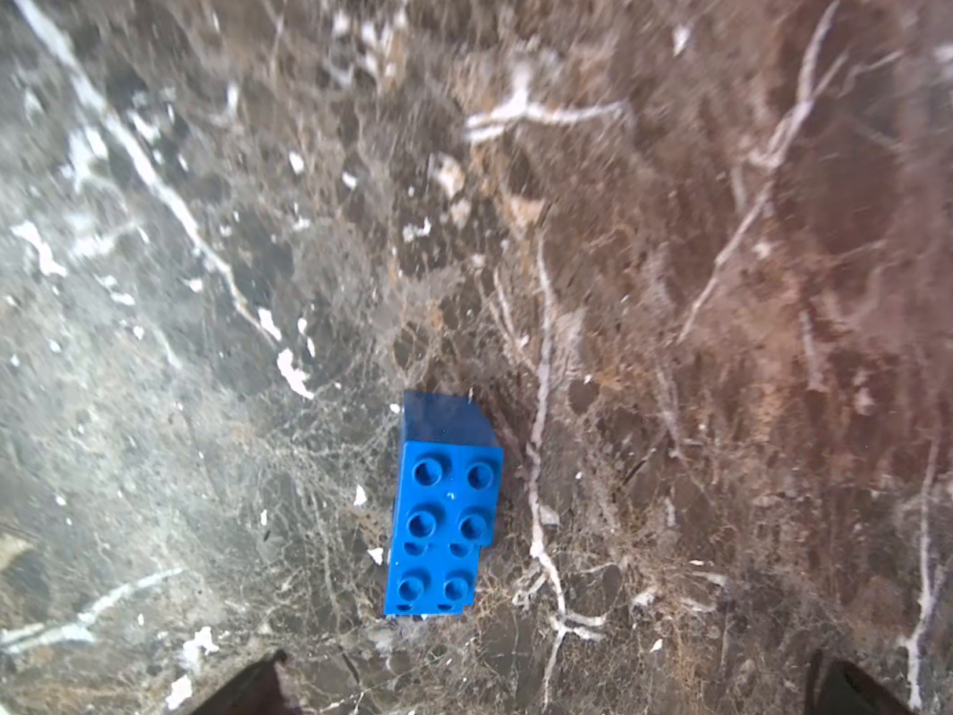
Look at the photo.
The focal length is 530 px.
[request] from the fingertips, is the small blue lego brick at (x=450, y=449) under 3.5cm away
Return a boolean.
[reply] False
